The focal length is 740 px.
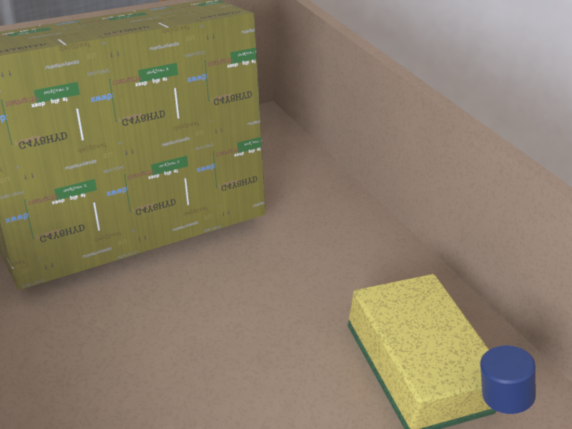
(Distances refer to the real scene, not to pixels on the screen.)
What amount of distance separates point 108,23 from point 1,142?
11.0 centimetres

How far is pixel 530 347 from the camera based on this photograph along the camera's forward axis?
50.6 centimetres

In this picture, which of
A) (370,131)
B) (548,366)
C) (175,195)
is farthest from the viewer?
(370,131)

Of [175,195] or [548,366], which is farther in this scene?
[175,195]

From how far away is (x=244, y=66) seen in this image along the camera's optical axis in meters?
0.517

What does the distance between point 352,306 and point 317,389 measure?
62mm

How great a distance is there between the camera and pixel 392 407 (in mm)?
457

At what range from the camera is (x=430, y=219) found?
0.570 meters

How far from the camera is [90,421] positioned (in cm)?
43.5

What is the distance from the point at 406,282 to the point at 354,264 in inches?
2.74

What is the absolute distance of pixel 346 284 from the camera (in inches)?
21.33

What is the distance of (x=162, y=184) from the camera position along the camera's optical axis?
0.520 metres

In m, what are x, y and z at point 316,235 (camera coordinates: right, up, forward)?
(0.024, -0.017, 0.583)

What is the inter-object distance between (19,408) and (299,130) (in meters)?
0.372

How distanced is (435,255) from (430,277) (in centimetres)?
7.5

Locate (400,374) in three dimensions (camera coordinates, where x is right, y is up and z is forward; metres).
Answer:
(0.068, -0.095, 0.438)

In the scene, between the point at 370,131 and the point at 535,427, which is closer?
the point at 535,427

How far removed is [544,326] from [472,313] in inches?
2.09

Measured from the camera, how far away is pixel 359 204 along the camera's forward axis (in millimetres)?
620

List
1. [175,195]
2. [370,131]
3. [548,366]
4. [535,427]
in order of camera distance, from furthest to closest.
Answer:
[370,131] → [175,195] → [548,366] → [535,427]

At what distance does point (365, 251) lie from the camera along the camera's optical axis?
0.573 metres

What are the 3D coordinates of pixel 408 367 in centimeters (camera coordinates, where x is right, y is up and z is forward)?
(7.3, -9.1, 43.9)
